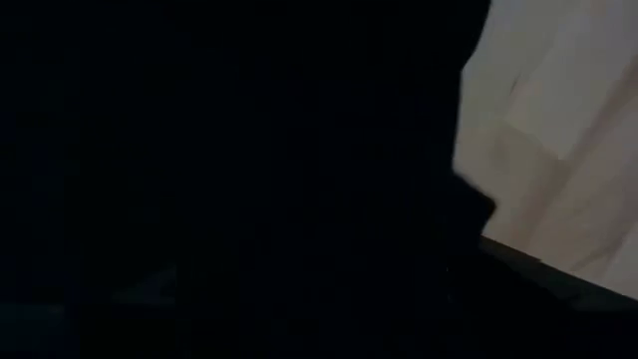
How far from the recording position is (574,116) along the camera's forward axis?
6.72 inches

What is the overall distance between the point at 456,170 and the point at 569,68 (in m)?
0.08

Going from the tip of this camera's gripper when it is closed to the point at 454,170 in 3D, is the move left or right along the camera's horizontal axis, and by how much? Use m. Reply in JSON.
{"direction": "right", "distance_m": 0.059}

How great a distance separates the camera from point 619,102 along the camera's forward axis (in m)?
0.17

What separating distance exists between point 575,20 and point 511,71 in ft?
0.15

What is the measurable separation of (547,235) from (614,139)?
6.4 centimetres

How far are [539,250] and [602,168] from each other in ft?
0.18

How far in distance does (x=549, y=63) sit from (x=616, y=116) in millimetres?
47

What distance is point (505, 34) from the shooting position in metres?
0.17

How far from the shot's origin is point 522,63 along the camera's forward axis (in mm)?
168

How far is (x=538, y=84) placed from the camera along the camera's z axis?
16.9cm

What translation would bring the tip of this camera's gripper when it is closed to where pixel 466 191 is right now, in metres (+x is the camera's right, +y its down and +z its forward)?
(0.066, -0.014, 0.060)

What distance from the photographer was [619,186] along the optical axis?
0.568 feet

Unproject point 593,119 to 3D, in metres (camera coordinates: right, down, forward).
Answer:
(0.146, -0.034, 0.171)

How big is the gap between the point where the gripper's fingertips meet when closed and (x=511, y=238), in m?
0.11

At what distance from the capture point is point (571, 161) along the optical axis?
171 millimetres

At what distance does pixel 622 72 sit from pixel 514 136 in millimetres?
69

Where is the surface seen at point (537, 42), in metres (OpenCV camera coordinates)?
(0.114, -0.074, 0.168)

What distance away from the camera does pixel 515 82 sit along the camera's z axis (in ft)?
0.55

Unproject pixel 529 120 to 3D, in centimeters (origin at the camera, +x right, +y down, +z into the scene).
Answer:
(11.0, -3.3, 16.9)

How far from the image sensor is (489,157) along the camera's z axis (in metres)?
0.17

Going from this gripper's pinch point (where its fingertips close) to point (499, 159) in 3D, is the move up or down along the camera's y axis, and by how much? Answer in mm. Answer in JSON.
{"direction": "up", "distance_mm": 31}
